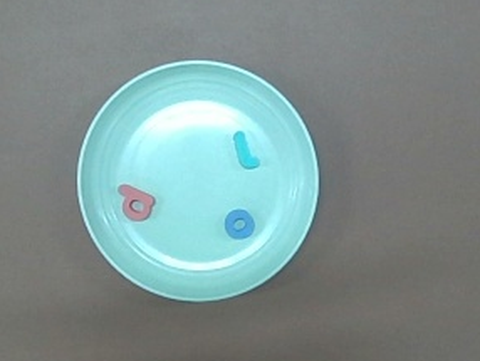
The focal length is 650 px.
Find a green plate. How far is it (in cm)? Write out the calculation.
Location: (178, 123)
Endpoints: (78, 181), (319, 181)
Span in the image = 319 - 78 = 241 px
Real span ≈ 19.7 cm
Depth = focal length * real span / span in the image = 650 * 19.7 / 241 = 53.1 cm
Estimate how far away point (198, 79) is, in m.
0.53
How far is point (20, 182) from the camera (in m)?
0.56
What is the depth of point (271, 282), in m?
0.57
